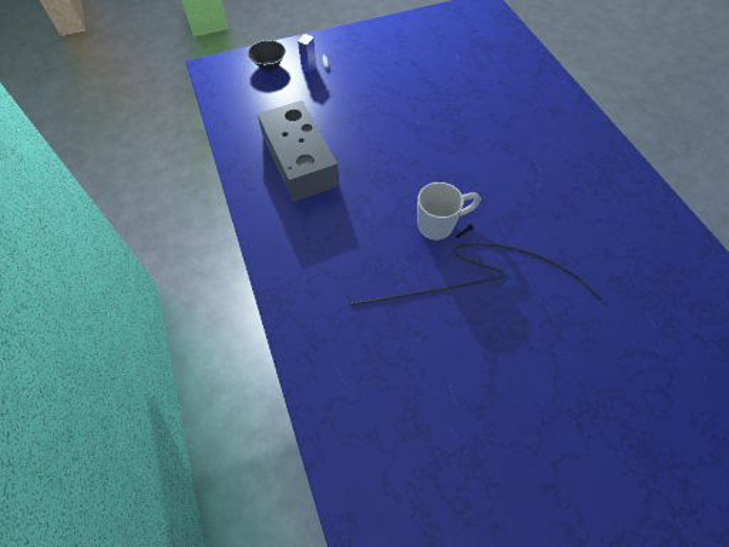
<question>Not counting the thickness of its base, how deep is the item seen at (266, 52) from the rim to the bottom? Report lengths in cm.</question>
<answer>about 3.0 cm</answer>
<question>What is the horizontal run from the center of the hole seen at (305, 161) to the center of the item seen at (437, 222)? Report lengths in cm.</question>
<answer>about 24.4 cm</answer>
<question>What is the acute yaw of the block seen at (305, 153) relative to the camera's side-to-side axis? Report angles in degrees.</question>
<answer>about 66°</answer>
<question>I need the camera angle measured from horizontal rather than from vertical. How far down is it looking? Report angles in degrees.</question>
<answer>about 60°</answer>
